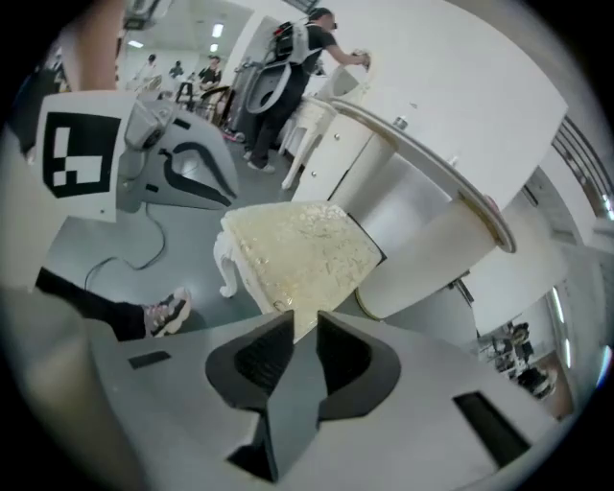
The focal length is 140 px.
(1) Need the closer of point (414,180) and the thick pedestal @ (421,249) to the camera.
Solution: Going with the thick pedestal @ (421,249).
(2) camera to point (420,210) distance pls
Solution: Depth: 89.5 centimetres.
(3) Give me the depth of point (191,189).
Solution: 12.9 centimetres from the camera.
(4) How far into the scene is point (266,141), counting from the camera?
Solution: 113.1 centimetres.
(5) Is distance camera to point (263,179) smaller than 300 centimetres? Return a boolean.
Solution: True
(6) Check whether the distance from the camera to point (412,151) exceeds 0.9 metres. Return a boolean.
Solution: False
